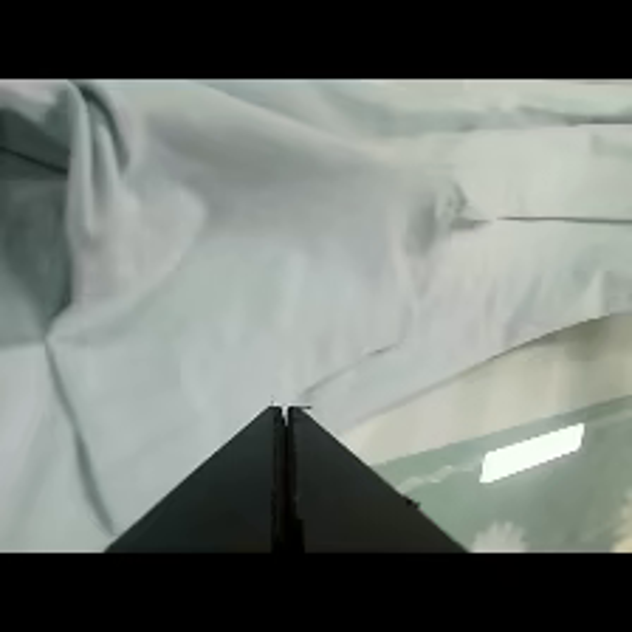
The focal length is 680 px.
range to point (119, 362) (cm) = 24.8
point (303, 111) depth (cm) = 28.1
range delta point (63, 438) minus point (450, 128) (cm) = -11.0
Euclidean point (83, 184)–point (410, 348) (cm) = 20.1
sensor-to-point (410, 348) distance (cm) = 36.4
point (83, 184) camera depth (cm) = 22.5
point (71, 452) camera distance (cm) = 24.2
